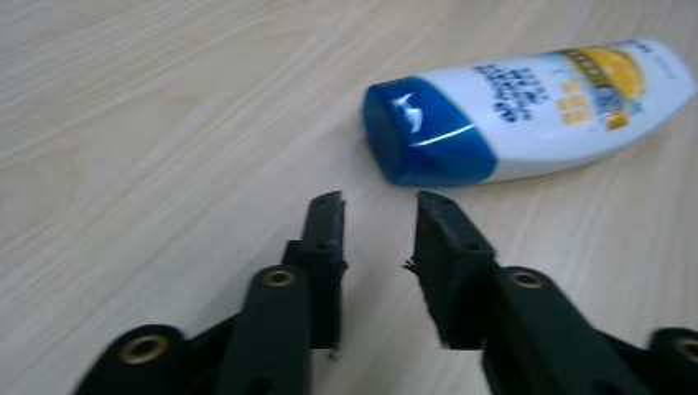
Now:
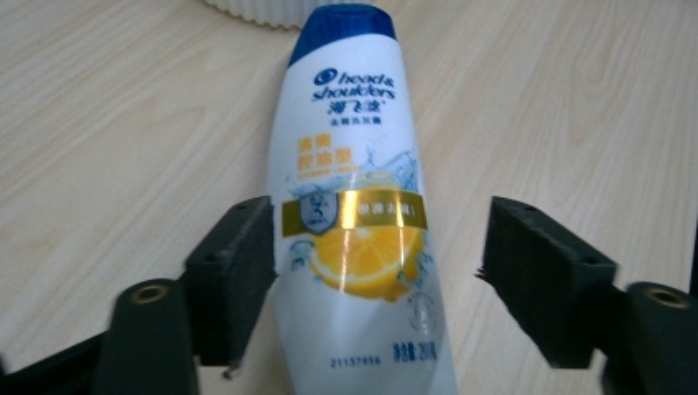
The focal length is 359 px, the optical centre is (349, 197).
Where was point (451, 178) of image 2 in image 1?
hidden
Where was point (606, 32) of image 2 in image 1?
[636, 20]
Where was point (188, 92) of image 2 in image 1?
[295, 22]
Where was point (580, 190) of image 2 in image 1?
hidden
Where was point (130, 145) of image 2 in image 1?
[251, 50]
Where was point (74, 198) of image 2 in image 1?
[208, 77]
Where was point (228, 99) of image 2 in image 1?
[325, 30]
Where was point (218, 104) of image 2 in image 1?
[318, 32]
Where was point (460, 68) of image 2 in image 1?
[511, 30]
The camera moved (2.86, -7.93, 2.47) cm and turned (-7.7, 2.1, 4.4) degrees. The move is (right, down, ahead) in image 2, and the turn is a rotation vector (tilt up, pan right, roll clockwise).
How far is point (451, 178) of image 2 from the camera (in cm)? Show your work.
Match in image 1: hidden, so can't triangulate
Depth by eye ≈ 17.3 cm
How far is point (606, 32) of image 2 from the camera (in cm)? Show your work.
Match in image 1: (636, 20)
Lens distortion: small
Corrected for the turn = (636, 20) rotated by (7.7, -2.1, -4.4) degrees = (621, -61)
Disparity in y = -61 - 32 = -93 px
Pixels from centre = -61 - 197 = -258 px
Depth = (focal length · move down - pixels from centre · move ahead) / disparity = (359 · (-7.93) - (-258) · 2.47) / (-93) = (-2846.87 - (-637.26)) / (-93) = -2209.61 / (-93) = 23.8 cm
